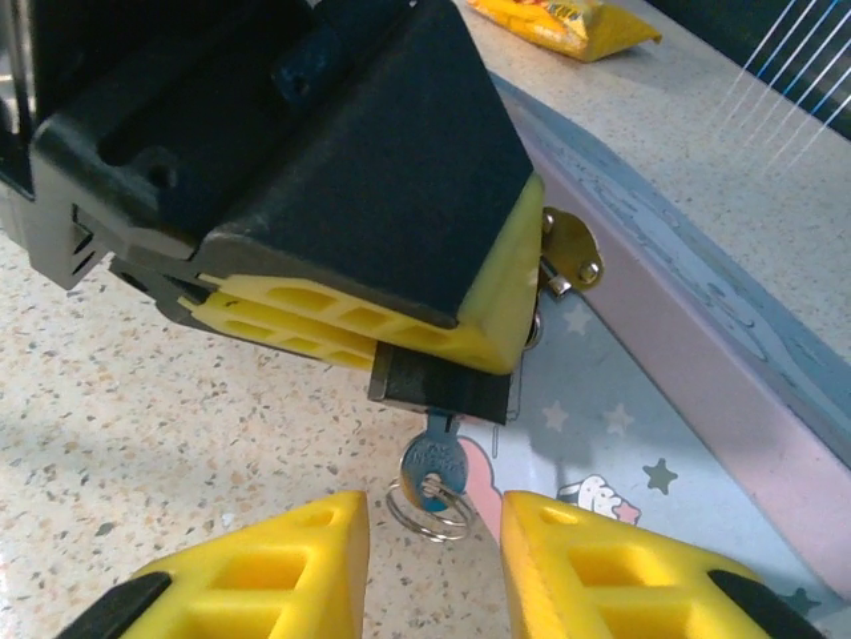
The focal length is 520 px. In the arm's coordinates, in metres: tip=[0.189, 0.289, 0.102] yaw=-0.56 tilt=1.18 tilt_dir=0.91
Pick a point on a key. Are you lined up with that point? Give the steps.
Key: at (432, 453)
Spot straight below the gripper: (367, 622)
Offset right in the image ≈ 0.001 m
Offset up in the image ≈ 0.016 m
Image right, in the arm's axes = (cos(yaw), sin(yaw)) = (cos(-0.56), sin(-0.56)) = (0.847, -0.531)
Image up, in the arm's axes = (-sin(yaw), cos(yaw)) = (0.531, 0.847)
Move = offset right × image right + offset up × image up = 0.001 × (0.847, -0.531) + 0.016 × (0.531, 0.847) = (0.009, 0.013) m
Goal = tip + move = (0.189, 0.289) + (0.009, 0.013) = (0.198, 0.302) m
Length of the move = √(0.009² + 0.013²) = 0.016 m
Lined up (within 0.02 m)? 0.016 < 0.02, so yes
